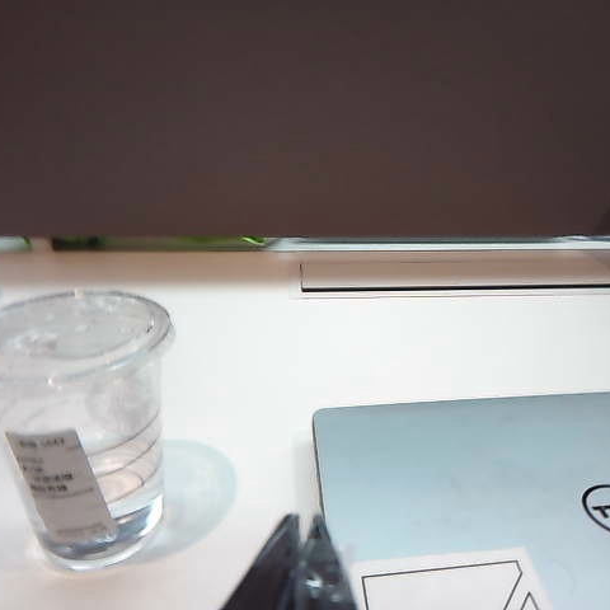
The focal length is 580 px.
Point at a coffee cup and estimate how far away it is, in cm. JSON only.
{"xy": [64, 426], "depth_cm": 24.9}
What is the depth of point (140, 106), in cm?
64.8
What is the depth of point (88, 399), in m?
0.249
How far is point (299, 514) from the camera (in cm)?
33.2
